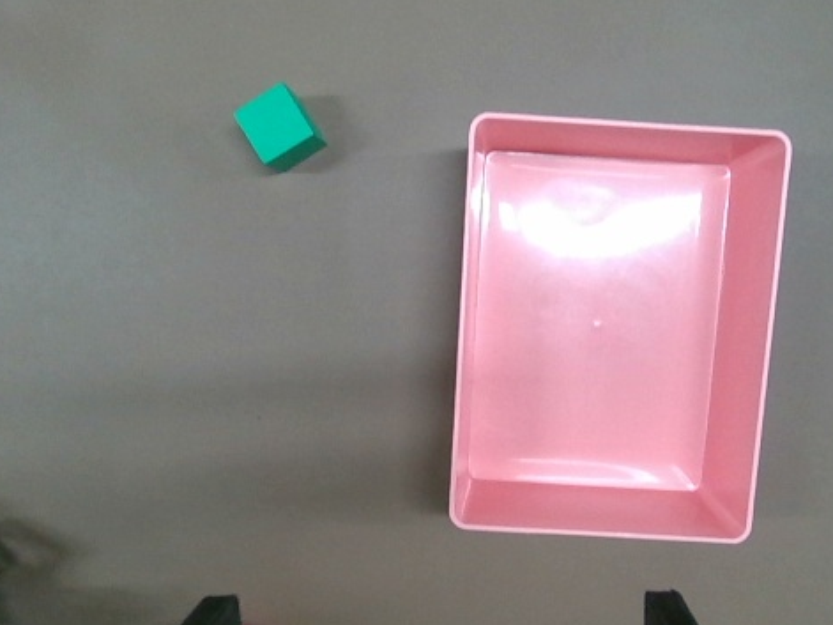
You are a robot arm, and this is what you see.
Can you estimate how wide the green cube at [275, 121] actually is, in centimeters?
5.1 centimeters

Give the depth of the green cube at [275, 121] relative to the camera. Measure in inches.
It's 21.8 inches away.

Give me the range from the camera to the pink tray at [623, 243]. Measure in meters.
Around 0.615 meters.

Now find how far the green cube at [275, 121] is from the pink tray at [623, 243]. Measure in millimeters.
approx 314 millimeters

